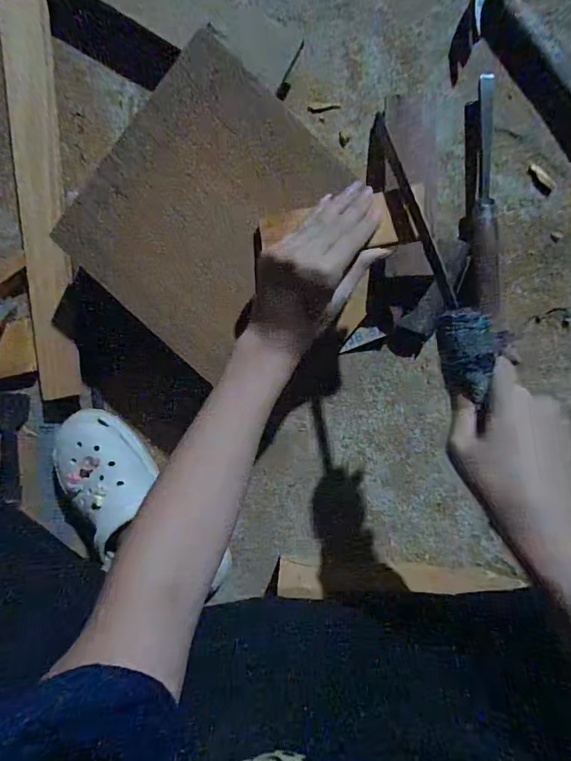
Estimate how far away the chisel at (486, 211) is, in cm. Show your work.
Endpoints: (480, 75), (488, 316)
Actual span: about 25.0 cm
Span in pixels = sqrt((488 - 480)^2 + (316 - 75)^2) = 241 px
Focal length: about 440 px
Depth = focal length * actual span / span in pixels = 440 * 25.0 / 241 = 45.6 cm
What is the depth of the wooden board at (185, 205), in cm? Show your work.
Endpoints: (283, 104), (130, 312)
Actual span: about 22.6 cm
Span in pixels = sqrt((283 - 130)^2 + (312 - 104)^2) = 258 px
Depth = focal length * actual span / span in pixels = 440 * 22.6 / 258 = 38.5 cm
